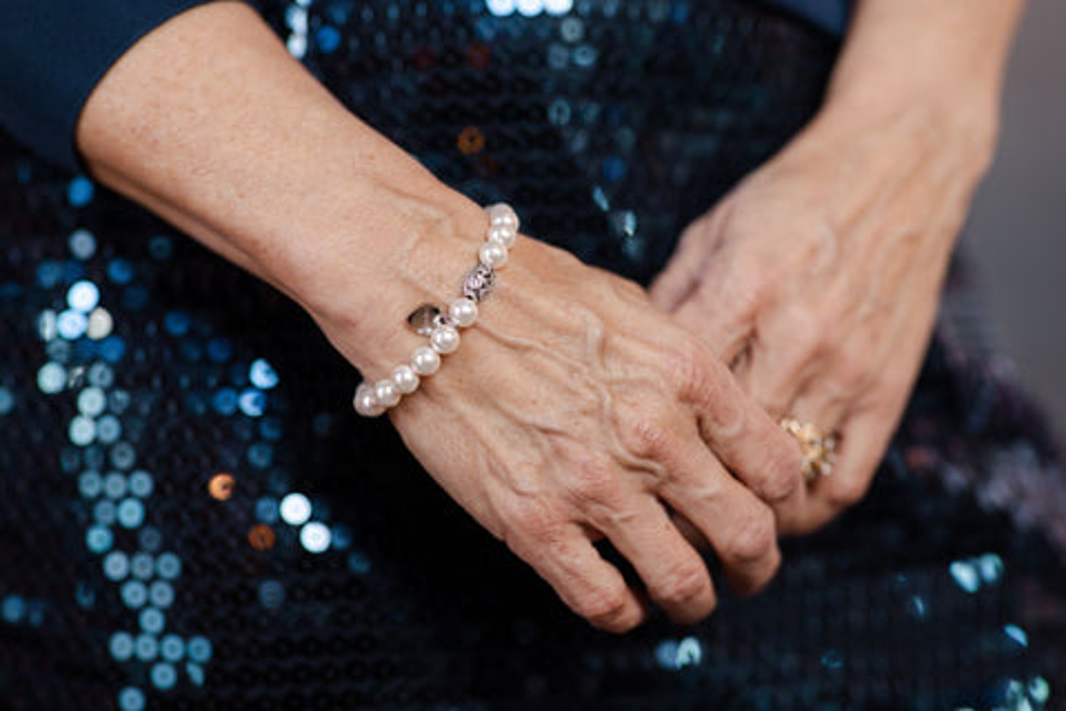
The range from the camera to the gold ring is 18 inches.
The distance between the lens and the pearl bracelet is 15 inches.
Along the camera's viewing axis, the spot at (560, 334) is 16 inches out.
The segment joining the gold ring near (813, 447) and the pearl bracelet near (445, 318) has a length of 5 inches.
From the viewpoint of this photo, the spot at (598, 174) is 18 inches away.
